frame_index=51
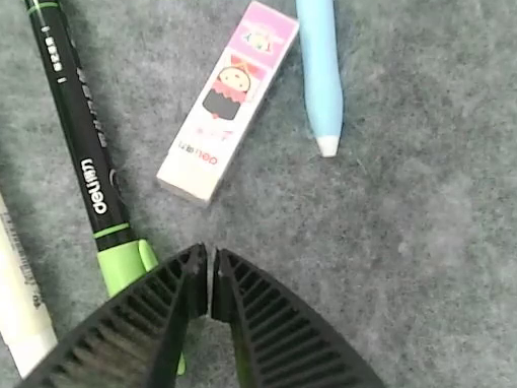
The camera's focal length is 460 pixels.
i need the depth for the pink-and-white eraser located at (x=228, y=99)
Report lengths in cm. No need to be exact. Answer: 13 centimetres.
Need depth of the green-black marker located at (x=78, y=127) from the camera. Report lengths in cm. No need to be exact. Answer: 12 centimetres.
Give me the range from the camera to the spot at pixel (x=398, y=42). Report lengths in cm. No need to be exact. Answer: 15 centimetres.
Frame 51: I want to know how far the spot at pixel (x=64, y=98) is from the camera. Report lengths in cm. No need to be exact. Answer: 12 centimetres.
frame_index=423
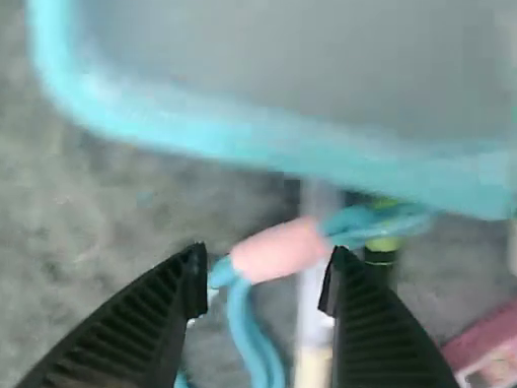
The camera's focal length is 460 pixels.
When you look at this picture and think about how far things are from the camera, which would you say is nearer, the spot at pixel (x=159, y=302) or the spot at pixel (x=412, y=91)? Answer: The spot at pixel (x=159, y=302).
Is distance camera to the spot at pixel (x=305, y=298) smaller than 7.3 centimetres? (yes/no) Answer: No.
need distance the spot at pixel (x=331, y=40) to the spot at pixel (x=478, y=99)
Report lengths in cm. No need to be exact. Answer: 5 centimetres.
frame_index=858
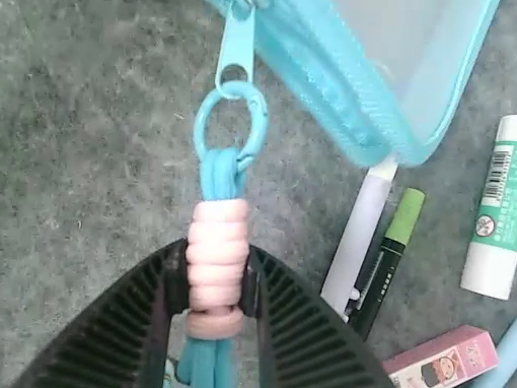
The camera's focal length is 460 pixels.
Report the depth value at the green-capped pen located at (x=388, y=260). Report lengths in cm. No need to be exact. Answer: 20 centimetres.
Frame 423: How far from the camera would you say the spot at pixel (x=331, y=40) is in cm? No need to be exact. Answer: 13 centimetres.
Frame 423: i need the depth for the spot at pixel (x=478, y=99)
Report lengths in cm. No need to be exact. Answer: 14 centimetres.
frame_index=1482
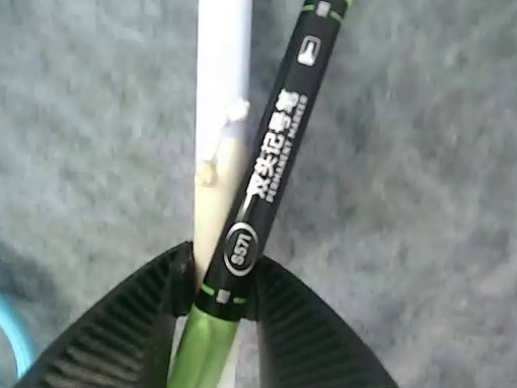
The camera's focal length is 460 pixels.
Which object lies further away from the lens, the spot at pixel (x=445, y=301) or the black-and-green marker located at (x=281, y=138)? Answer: The spot at pixel (x=445, y=301).
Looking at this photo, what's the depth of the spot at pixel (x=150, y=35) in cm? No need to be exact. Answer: 12 centimetres.
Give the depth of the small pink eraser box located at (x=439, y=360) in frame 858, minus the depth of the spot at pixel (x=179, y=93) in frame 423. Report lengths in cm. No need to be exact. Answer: 6 centimetres.
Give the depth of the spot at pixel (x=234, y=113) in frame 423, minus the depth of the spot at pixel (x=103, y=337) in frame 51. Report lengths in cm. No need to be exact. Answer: 5 centimetres.
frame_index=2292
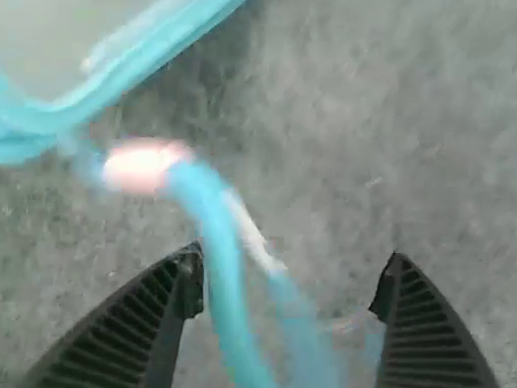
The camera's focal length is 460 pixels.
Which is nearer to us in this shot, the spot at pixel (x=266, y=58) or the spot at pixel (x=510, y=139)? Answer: The spot at pixel (x=266, y=58).
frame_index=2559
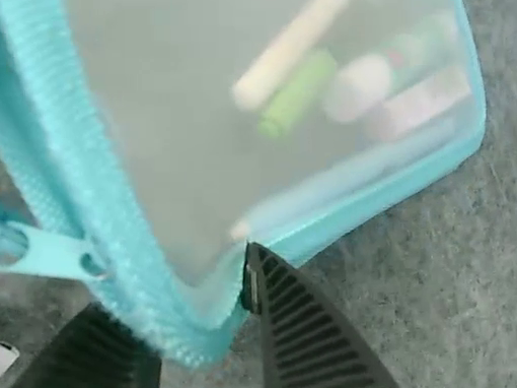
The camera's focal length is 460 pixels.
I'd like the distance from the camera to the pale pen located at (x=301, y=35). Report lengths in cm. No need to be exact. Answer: 18 centimetres.
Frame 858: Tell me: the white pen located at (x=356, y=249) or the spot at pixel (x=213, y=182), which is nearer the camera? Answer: The spot at pixel (x=213, y=182).
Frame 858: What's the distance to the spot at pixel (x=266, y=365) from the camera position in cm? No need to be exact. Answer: 9 centimetres.
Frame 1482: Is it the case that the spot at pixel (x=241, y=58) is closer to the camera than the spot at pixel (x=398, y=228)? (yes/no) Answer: Yes.
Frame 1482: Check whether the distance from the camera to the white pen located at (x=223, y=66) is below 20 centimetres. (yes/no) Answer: Yes.
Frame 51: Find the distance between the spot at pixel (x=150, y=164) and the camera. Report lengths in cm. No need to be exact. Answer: 14 centimetres.
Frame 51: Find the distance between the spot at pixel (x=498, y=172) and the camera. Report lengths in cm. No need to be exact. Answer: 16 centimetres.
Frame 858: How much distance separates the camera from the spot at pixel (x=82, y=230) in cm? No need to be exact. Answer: 19 centimetres.
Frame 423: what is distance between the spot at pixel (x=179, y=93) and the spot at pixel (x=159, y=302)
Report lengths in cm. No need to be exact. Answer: 6 centimetres.
